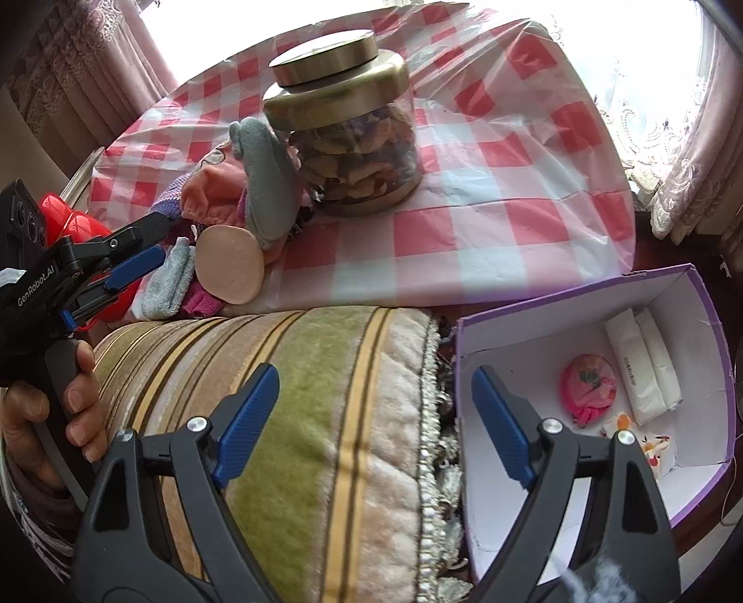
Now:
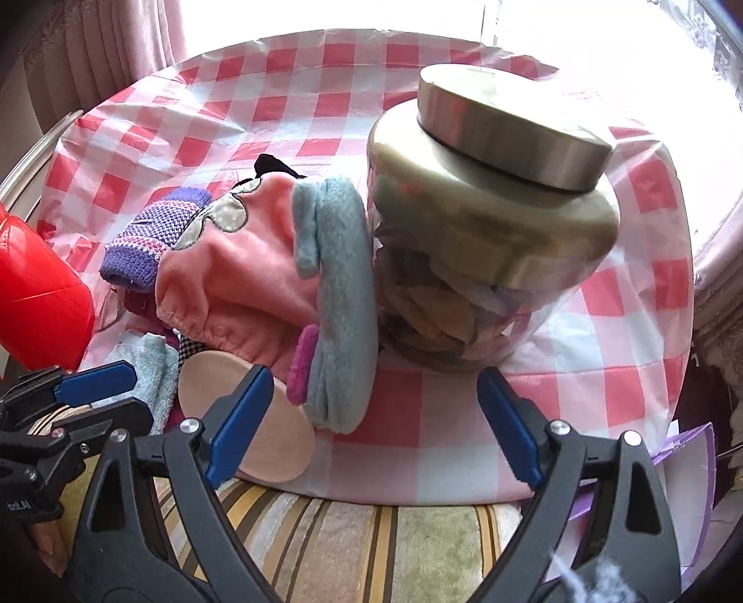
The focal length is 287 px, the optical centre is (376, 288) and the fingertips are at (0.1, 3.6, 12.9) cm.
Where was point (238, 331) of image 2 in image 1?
[224, 211]
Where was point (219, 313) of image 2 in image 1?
[214, 205]
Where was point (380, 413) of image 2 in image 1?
[309, 248]
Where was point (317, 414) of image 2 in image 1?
[254, 231]
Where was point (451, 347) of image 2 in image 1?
[342, 191]
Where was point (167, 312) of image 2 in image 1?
[187, 209]
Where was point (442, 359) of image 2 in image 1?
[344, 203]
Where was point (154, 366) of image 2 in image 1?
[181, 253]
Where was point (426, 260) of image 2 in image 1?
[304, 142]
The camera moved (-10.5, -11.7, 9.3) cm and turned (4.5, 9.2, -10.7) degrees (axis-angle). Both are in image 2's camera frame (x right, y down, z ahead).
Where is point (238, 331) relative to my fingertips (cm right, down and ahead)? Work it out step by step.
Match in image 1: (224, 211)
Lens distortion: too large to triangulate
Depth by eye ~ 14.9 cm
Right of the camera ~ -7.8 cm
Down from the camera ~ 2.5 cm
Offset = (right, down, depth) - fingertips = (-7.8, 2.5, 14.9) - (0.1, 3.6, 12.9) = (-7.9, -1.1, 2.0) cm
Is that point where the fingertips would close? no
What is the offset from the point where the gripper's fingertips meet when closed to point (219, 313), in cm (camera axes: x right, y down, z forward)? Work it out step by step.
Match in image 1: (214, 205)
Lens distortion: too large to triangulate
Depth by eye ~ 14.4 cm
Right of the camera ~ -8.8 cm
Down from the camera ~ 1.4 cm
Offset = (right, down, depth) - fingertips = (-8.8, 1.4, 14.4) - (0.1, 3.6, 12.9) = (-8.9, -2.2, 1.5) cm
Is that point where the fingertips would close? no
